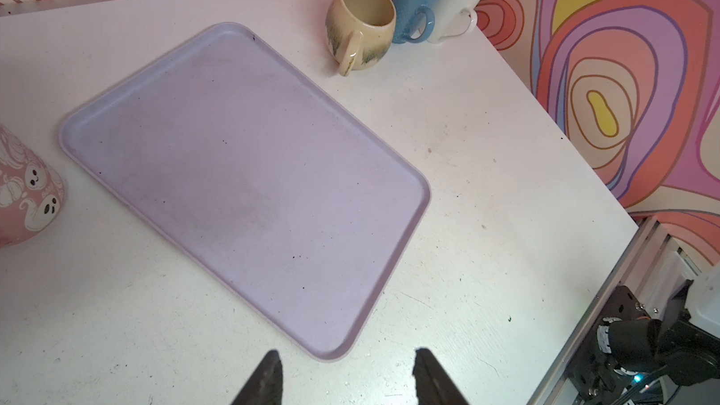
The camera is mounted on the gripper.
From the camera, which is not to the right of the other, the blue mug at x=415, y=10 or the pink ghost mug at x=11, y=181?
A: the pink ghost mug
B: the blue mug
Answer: A
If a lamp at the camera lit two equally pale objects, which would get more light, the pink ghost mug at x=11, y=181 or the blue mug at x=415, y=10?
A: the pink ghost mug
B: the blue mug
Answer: A
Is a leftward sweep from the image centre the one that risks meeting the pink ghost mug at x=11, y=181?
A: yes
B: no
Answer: A
